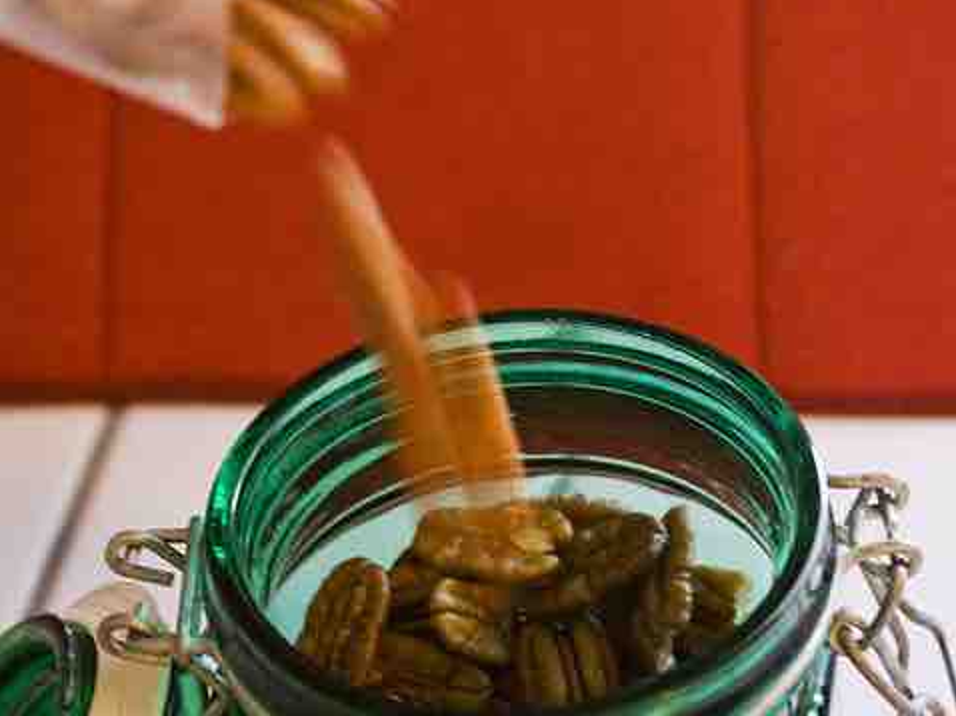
Estimate depth: the brown nut @ <667, 597>. Answer: 40.8 cm
Is the metal wire bail clasp @ <151, 543> further back in the scene than the point at <879, 193>? Answer: No
What distance is the point at <277, 67> from the camera at? Answer: 37.6 cm
Depth to the point at <177, 293>, please. Answer: 63.1 cm
Using depth, how far is the metal wire bail clasp @ <151, 543> from the brown nut @ <667, 597>? Answer: 9.5 cm
What is the distance between the camera and the point at <773, 91>? Answer: 59.7 cm
